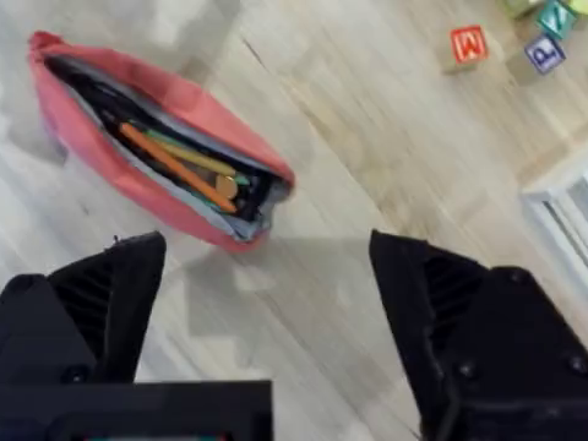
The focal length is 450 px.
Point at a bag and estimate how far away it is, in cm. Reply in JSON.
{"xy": [132, 116], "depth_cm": 36.5}
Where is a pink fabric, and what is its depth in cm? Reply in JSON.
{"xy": [179, 96], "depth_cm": 34.5}
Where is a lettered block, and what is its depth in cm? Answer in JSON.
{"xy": [557, 17], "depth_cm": 39.9}
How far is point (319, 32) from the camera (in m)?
0.418
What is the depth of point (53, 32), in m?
0.404
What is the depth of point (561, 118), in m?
0.430
